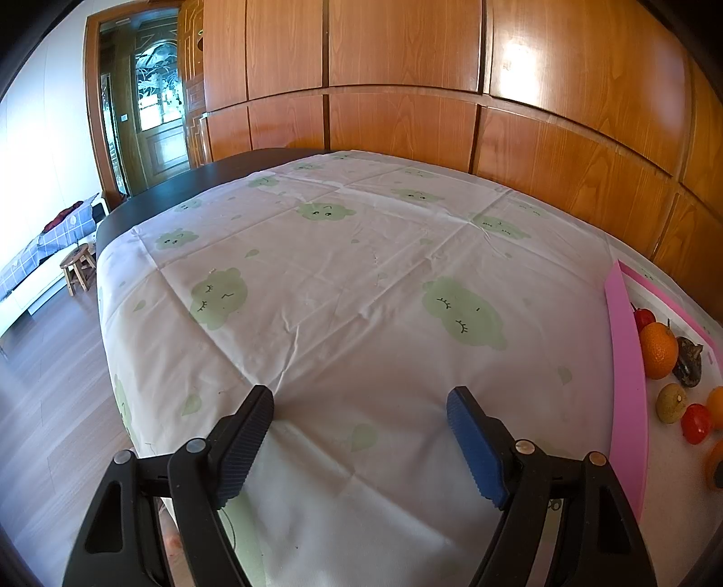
> Give me the depth of the surface at (393,256). In centimetres, please. Just the number.
20.9
> How far away from the viewer does the surface at (325,412) sit, in centimetres? Just the number.
11.4
> What distance is the surface at (344,146) from the camera at, in centimetres? Just the number.
58.6
> What's the camera's distance to the surface at (573,365), in centimetres? Just the number.
12.9
> Is the surface at (147,443) set back farther from the camera than the surface at (513,242)?
nope
